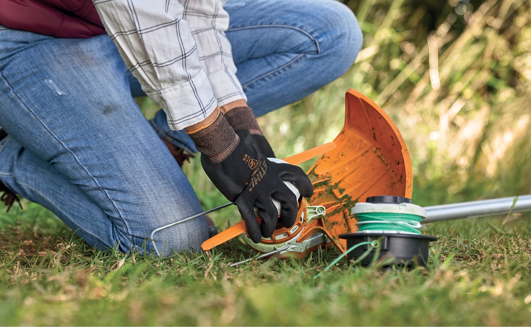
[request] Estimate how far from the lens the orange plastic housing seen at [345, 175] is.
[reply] 45.0 in
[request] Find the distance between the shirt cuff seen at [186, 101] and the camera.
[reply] 39.0 in
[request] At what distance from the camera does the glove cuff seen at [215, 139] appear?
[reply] 39.4 in
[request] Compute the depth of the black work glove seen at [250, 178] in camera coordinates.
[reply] 39.8 in
